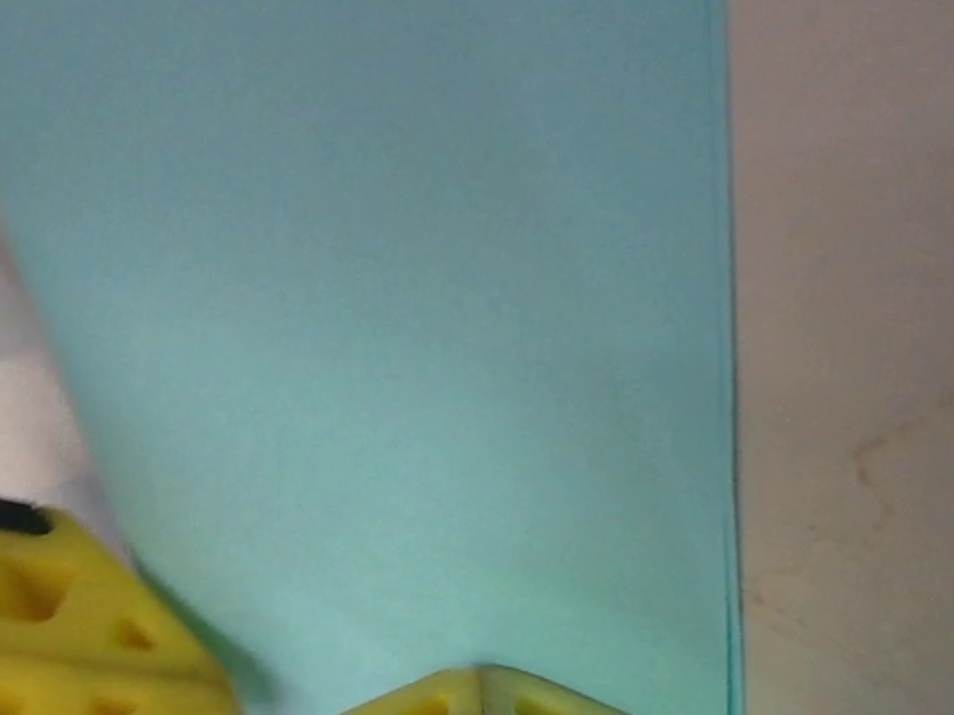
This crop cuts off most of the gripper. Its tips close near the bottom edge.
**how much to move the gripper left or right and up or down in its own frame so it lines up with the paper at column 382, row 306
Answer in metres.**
0.011 m left, 0.048 m up

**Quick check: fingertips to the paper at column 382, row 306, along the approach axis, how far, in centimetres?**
0.6 cm

